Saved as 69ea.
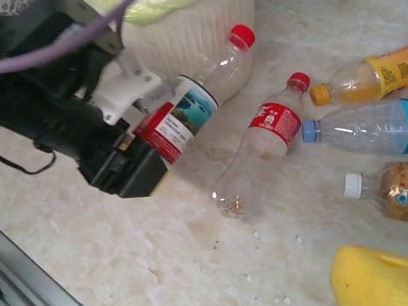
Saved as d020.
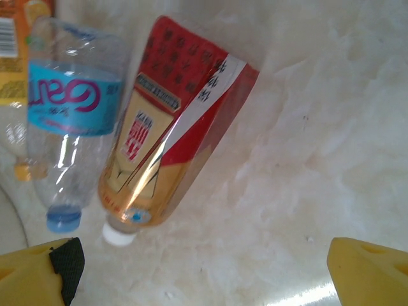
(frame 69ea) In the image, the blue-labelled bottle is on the right.
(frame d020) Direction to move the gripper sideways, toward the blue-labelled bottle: left.
